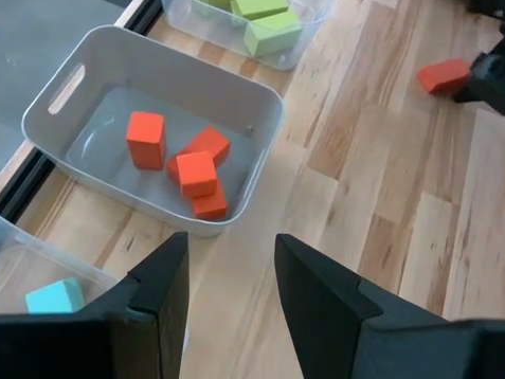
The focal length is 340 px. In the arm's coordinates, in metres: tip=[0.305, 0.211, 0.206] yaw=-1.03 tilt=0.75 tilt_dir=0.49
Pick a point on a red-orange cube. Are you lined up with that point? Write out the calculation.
Red-orange cube: pixel (146, 137)
Spot straight below the gripper: (210, 307)
Error right in the image ≈ -0.059 m
Error up in the image ≈ 0.136 m
Image right, in the arm's axes = (cos(yaw), sin(yaw)) = (cos(-1.03), sin(-1.03)) = (0.515, -0.857)
Image up, in the arm's axes = (-sin(yaw), cos(yaw)) = (0.857, 0.515)
Move = error right * image right + error up * image up = -0.059 * (0.515, -0.857) + 0.136 * (0.857, 0.515) = (0.086, 0.121) m
Target = tip + move = (0.305, 0.211) + (0.086, 0.121) = (0.391, 0.332) m
Distance to move = sqrt(0.086^2 + 0.121^2) = 0.148 m
Lined up (within 0.02 m)? 0.148 >= 0.02, so no
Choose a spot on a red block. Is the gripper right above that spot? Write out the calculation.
Red block: pixel (443, 76)
Spot straight below the gripper: (210, 307)
Error right in the image ≈ 0.282 m
Error up in the image ≈ 0.265 m
Image right, in the arm's axes = (cos(yaw), sin(yaw)) = (cos(-1.03), sin(-1.03)) = (0.515, -0.857)
Image up, in the arm's axes = (-sin(yaw), cos(yaw)) = (0.857, 0.515)
Move = error right * image right + error up * image up = 0.282 * (0.515, -0.857) + 0.265 * (0.857, 0.515) = (0.372, -0.105) m
Target = tip + move = (0.305, 0.211) + (0.372, -0.105) = (0.677, 0.106) m
Distance to move = sqrt(0.372^2 + (-0.105)^2) = 0.387 m
Lined up (within 0.02 m)? 0.387 >= 0.02, so no
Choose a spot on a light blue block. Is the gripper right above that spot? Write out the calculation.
Light blue block: pixel (58, 298)
Spot straight below the gripper: (210, 307)
Error right in the image ≈ -0.116 m
Error up in the image ≈ 0.002 m
Image right, in the arm's axes = (cos(yaw), sin(yaw)) = (cos(-1.03), sin(-1.03)) = (0.515, -0.857)
Image up, in the arm's axes = (-sin(yaw), cos(yaw)) = (0.857, 0.515)
Move = error right * image right + error up * image up = -0.116 * (0.515, -0.857) + 0.002 * (0.857, 0.515) = (-0.058, 0.100) m
Target = tip + move = (0.305, 0.211) + (-0.058, 0.100) = (0.247, 0.311) m
Distance to move = sqrt((-0.058)^2 + 0.100^2) = 0.116 m
Lined up (within 0.02 m)? 0.116 >= 0.02, so no
